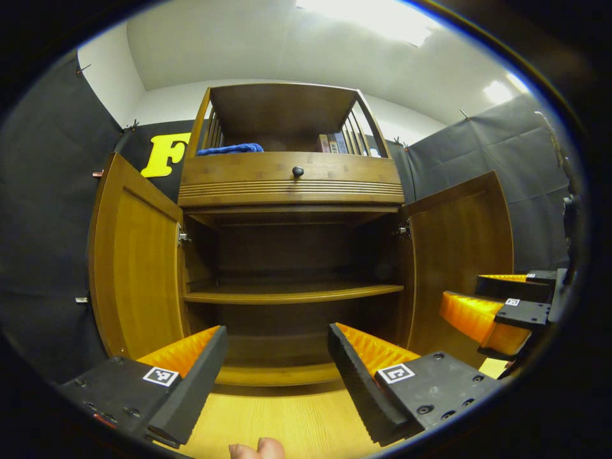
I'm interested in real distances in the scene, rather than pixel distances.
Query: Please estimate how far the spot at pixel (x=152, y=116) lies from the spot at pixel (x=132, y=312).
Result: 1465 mm
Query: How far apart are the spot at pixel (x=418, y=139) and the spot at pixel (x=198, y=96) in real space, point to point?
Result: I get 1838 mm.
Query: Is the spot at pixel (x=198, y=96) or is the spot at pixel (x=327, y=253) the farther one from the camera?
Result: The more distant is the spot at pixel (x=198, y=96).
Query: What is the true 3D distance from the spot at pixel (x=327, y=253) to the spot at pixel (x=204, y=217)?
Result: The distance is about 525 mm.
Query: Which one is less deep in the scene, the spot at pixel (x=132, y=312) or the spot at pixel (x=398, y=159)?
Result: The spot at pixel (x=132, y=312) is the nearer one.
